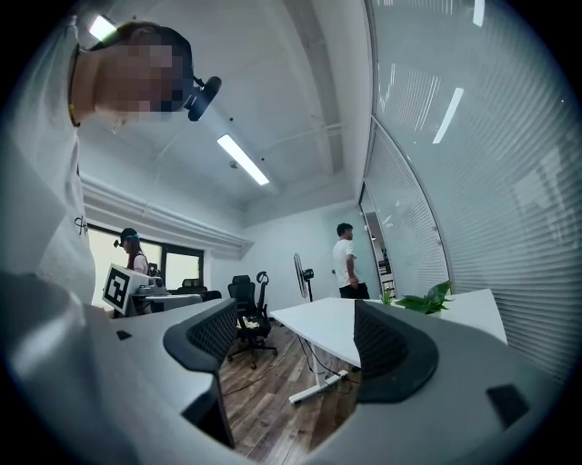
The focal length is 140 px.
Is the spot at pixel [375, 242] or is the spot at pixel [290, 341] the farther one from the camera?
=> the spot at pixel [375, 242]
Could you tell me how far apart the spot at pixel [232, 287] and the spot at pixel [375, 242] really are? No need to be exact. Spell it out.
=> two hundred eighty-nine centimetres
closer one? the spot at pixel [232, 287] / the spot at pixel [168, 218]
=> the spot at pixel [168, 218]
